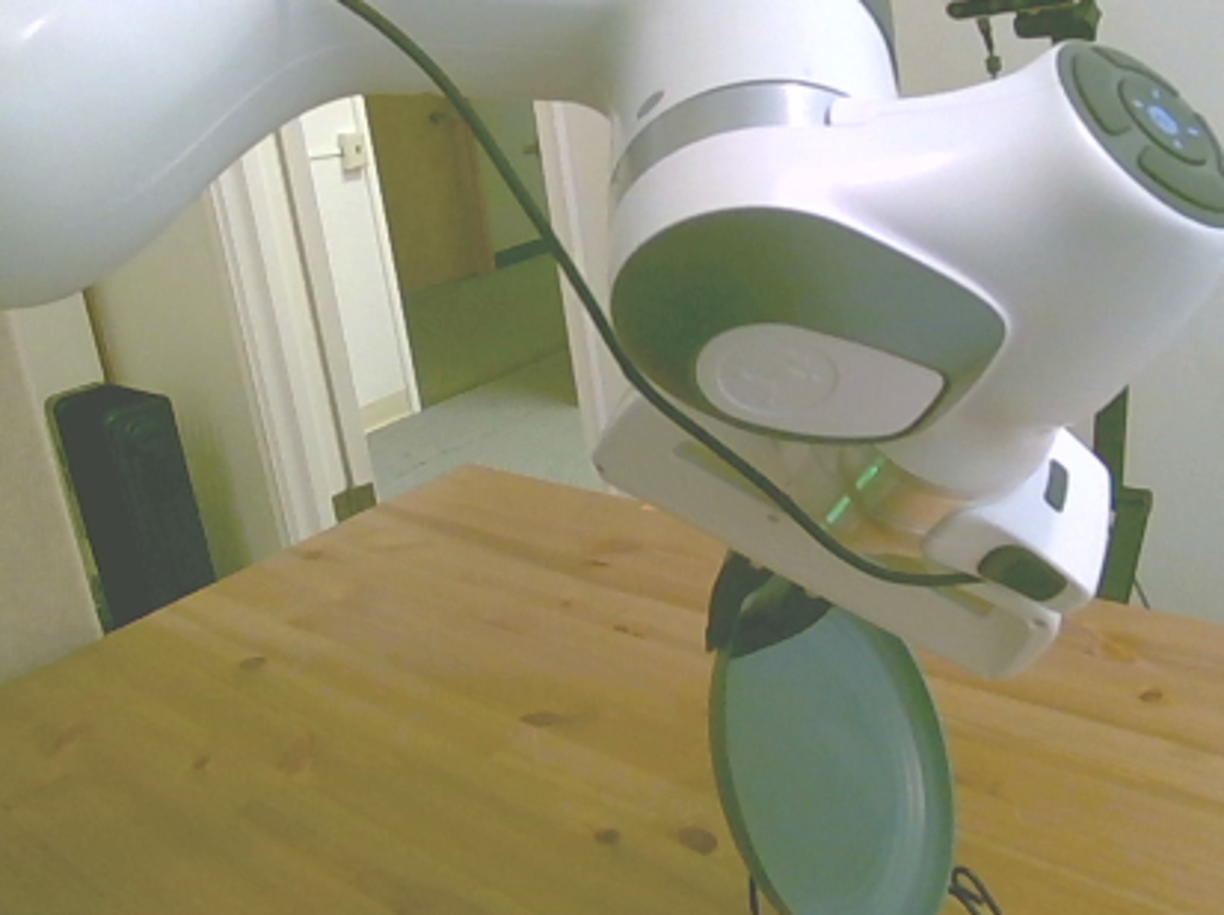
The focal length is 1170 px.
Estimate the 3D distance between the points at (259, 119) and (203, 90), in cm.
3.8
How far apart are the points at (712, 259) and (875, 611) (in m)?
0.237
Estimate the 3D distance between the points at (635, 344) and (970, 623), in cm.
21.9
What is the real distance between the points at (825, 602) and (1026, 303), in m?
0.223
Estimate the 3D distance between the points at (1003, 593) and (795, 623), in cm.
11.6
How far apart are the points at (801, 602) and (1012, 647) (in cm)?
9.1
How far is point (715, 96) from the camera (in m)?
0.330
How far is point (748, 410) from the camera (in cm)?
33.6
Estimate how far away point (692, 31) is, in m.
0.355
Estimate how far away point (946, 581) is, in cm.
45.9
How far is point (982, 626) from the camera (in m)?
0.465
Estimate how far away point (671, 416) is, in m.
0.452
